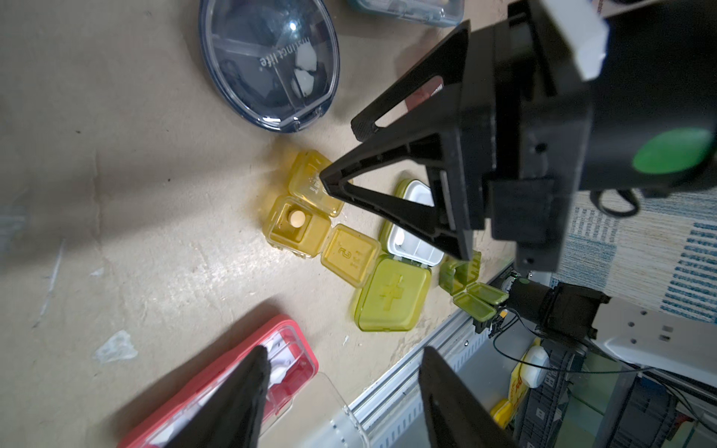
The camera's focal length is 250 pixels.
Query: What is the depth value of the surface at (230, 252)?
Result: Estimated at 150 mm.
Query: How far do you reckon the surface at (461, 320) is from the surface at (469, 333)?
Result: Roughly 48 mm.
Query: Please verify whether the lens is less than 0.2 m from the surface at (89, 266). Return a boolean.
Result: True
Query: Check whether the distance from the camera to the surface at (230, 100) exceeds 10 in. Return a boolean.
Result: False
